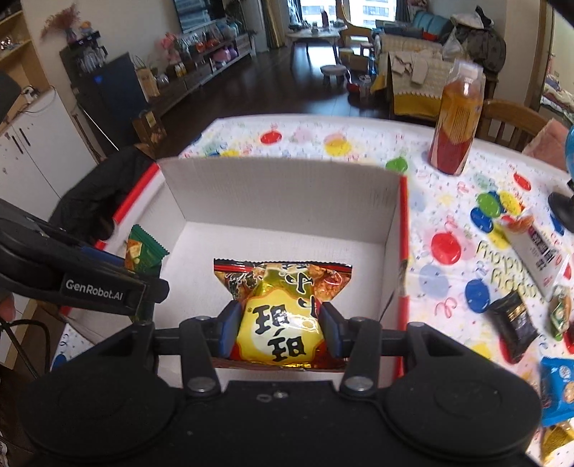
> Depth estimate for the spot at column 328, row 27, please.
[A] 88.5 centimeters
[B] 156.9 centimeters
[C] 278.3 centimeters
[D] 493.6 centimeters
[C] 278.3 centimeters
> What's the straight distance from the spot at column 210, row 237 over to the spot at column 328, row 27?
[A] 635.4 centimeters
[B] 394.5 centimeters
[B] 394.5 centimeters
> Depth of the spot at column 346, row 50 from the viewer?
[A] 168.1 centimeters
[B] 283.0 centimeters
[B] 283.0 centimeters
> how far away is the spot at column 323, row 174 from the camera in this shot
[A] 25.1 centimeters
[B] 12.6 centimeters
[A] 25.1 centimeters
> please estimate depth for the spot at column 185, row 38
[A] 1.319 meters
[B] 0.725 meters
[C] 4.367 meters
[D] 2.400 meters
[D] 2.400 meters
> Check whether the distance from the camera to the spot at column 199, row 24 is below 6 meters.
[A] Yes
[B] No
[A] Yes
